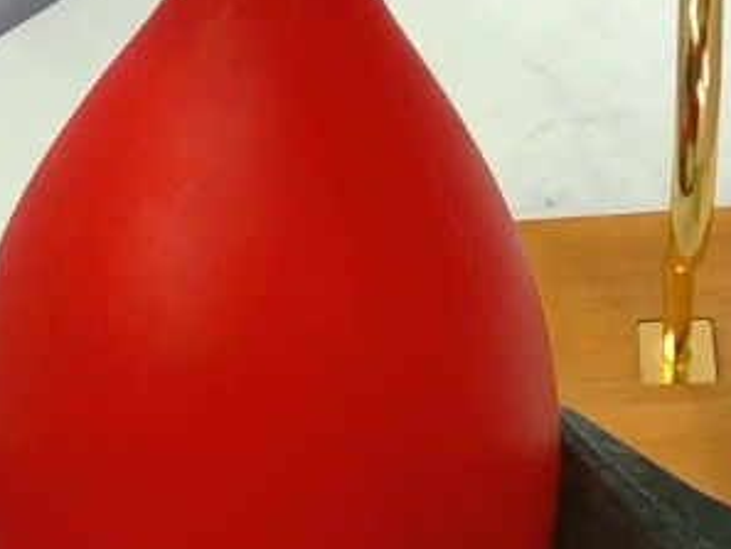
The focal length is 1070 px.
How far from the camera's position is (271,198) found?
0.298ft

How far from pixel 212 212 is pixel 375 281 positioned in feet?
0.050

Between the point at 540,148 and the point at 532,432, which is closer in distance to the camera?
the point at 532,432

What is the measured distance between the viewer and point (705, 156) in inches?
9.94

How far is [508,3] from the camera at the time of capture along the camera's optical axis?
0.517 metres

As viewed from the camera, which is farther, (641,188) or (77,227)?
(641,188)

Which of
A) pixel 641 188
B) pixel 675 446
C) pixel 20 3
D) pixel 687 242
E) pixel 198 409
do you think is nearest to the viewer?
pixel 198 409

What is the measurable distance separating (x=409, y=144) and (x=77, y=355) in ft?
0.115

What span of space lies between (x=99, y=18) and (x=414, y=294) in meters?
0.525

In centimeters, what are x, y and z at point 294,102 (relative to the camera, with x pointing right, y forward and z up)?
(-0.6, 9.2, 1.5)

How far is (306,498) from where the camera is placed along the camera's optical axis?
93 mm

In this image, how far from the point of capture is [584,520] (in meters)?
0.113

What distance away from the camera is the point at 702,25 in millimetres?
242

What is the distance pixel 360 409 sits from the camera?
0.093 m

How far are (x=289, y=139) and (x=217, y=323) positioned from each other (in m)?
0.017

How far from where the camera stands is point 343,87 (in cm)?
9.4

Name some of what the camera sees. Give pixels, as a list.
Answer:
- inverted red wine glass (264,446)

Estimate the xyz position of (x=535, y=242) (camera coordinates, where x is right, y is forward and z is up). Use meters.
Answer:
(0.065, 0.423, 0.012)
